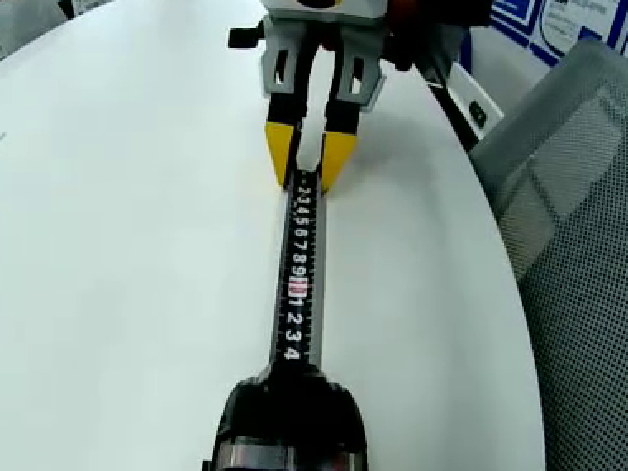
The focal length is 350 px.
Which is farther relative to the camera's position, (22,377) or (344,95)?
(344,95)

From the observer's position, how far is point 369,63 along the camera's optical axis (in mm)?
221

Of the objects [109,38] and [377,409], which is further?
[109,38]

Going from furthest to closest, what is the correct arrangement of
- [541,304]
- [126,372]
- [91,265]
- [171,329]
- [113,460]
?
[541,304], [91,265], [171,329], [126,372], [113,460]

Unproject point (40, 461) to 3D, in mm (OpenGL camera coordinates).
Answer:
(-147, -110, -115)

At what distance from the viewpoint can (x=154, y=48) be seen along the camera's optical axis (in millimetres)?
517

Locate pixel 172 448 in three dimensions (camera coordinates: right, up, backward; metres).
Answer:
(-0.068, -0.099, -0.135)

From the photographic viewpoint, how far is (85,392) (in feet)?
0.481

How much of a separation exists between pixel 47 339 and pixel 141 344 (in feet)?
0.225

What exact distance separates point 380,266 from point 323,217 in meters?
0.053

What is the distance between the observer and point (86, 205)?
241mm

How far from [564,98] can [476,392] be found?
0.930ft

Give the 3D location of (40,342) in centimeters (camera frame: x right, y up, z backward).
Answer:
(-16.9, -5.6, -16.1)

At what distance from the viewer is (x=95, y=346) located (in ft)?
0.543

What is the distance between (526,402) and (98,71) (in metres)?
0.673

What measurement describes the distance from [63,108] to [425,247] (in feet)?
1.549

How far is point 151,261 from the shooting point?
0.208 meters

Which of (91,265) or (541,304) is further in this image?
(541,304)

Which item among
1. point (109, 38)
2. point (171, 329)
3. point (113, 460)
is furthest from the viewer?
point (109, 38)

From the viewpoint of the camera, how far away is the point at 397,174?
29.2 centimetres

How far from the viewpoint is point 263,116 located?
0.337 m

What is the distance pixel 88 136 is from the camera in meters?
0.313

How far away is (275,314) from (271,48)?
0.612ft
